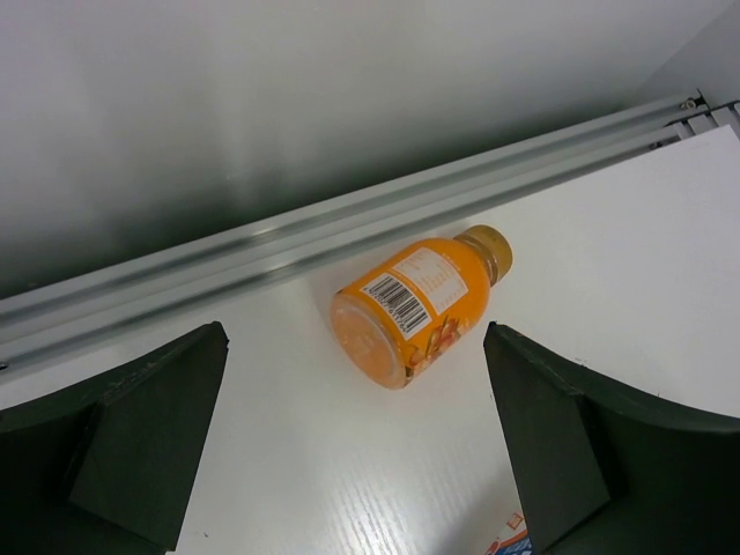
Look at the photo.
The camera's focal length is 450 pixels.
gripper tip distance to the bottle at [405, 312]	8.1 cm.
